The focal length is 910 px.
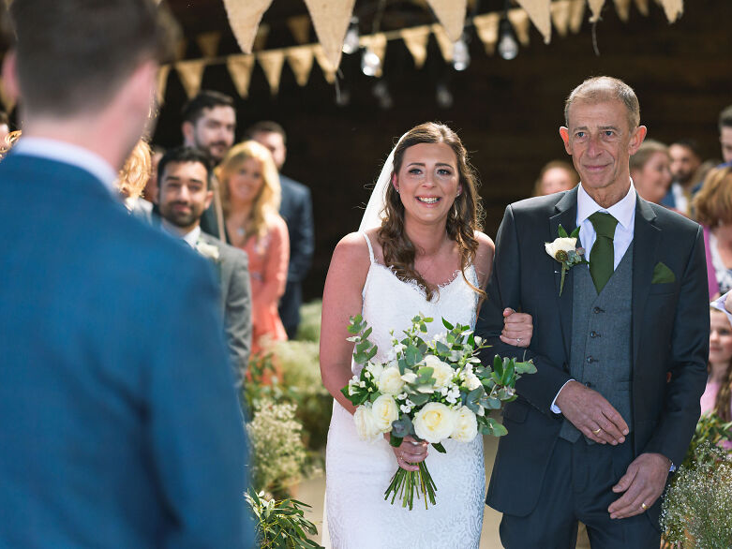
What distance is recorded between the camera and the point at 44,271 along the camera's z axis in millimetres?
1053

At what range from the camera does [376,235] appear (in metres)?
3.20

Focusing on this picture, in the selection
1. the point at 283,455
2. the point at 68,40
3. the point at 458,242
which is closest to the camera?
the point at 68,40

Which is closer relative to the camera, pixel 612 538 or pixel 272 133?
pixel 612 538

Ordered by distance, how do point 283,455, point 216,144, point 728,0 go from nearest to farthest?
point 283,455
point 216,144
point 728,0

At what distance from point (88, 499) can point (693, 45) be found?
1125cm

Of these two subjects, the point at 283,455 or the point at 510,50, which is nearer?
the point at 283,455

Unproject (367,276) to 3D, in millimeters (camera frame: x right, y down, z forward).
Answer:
(6, 8, 3129)

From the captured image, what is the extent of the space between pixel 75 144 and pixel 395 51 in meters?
10.7

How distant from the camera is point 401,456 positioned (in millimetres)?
2747

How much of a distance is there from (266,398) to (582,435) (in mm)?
2865

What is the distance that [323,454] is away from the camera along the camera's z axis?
5.92 meters

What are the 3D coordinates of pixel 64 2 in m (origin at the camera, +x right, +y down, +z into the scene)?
(-0.38, -0.34, 1.14)

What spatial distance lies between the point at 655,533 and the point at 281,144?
206 inches

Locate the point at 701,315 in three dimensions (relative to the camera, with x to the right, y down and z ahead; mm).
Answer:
(995, 121, 2701)

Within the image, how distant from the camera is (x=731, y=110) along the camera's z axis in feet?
18.9

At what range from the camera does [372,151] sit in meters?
11.7

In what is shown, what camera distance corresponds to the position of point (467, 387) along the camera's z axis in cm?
256

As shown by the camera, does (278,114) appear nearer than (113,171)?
No

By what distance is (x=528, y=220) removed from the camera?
2.80m

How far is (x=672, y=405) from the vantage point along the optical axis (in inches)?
105

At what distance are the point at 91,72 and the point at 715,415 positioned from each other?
3.39 meters

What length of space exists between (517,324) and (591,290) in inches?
9.3
